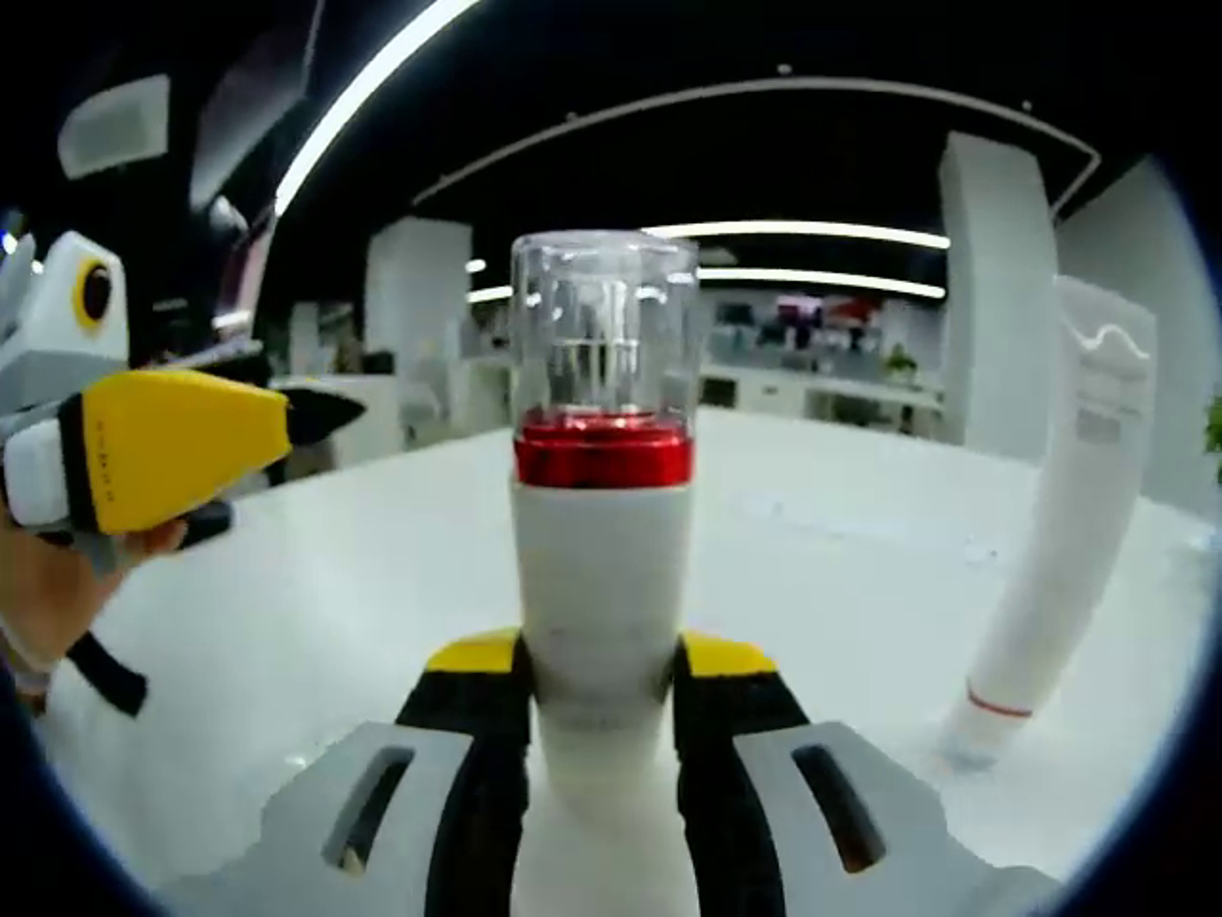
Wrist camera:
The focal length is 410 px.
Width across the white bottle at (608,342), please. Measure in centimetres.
3.7

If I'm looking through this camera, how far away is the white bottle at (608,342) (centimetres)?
7.6

